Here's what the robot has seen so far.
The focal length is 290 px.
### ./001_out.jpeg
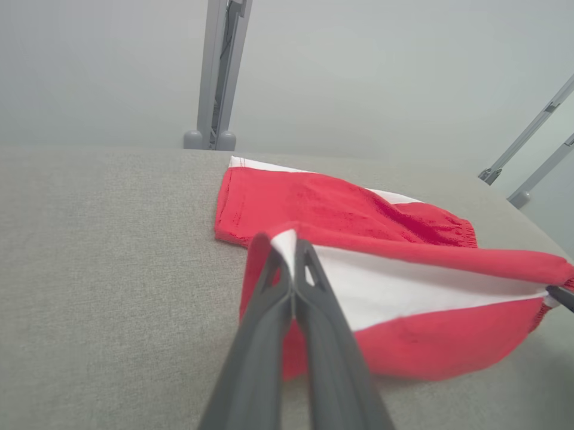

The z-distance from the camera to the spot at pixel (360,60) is 0.649 metres.
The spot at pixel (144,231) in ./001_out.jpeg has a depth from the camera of 0.259 metres.
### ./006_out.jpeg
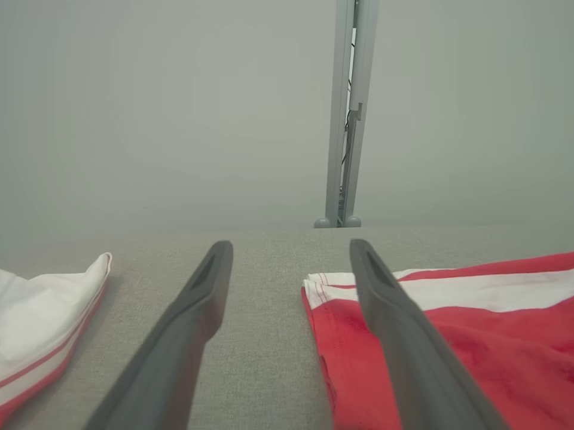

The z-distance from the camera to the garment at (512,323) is 0.221 metres.
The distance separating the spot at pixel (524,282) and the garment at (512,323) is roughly 0.055 metres.
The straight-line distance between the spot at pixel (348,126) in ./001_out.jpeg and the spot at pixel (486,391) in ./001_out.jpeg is 0.654 metres.
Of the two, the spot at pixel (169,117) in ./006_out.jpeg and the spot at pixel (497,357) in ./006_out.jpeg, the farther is the spot at pixel (169,117) in ./006_out.jpeg.
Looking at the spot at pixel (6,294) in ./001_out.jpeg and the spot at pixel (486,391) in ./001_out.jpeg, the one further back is the spot at pixel (486,391) in ./001_out.jpeg.
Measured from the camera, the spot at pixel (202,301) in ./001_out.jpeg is 0.223 metres away.
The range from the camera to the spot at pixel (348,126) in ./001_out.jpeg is 0.769 metres.
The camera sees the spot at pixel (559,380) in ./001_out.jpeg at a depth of 0.273 metres.
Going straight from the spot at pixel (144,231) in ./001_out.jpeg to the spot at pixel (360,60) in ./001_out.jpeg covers 0.598 metres.
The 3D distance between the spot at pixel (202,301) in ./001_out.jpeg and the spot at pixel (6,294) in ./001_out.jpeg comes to 0.127 metres.
